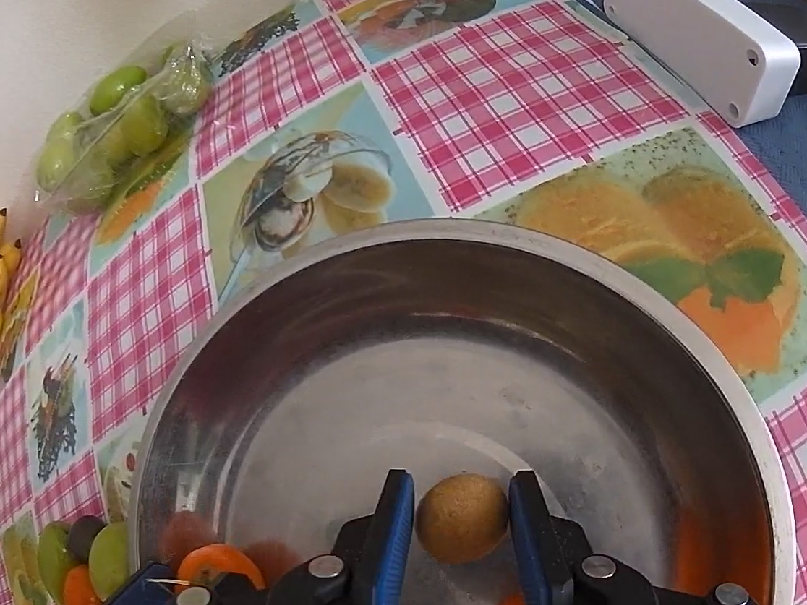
Prompt: Is the width of the small brown round fruit at (462, 517) too great for fingers that open to 5 cm? (yes/no)
Response: No.

Prompt: To get to the metal bowl at (434, 350), what vertical direction in the photo does the small brown round fruit at (462, 517) need to move in?
Response: Up.

